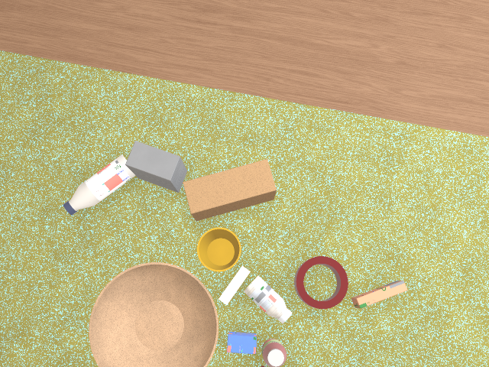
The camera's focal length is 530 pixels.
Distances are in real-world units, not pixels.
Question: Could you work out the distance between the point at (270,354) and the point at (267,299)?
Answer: 12.9 cm

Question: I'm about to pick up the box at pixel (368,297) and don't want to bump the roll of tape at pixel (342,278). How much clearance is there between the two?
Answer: 2.1 cm

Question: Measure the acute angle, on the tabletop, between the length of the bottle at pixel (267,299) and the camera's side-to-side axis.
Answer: 43 degrees

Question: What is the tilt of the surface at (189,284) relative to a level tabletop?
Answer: 48 degrees

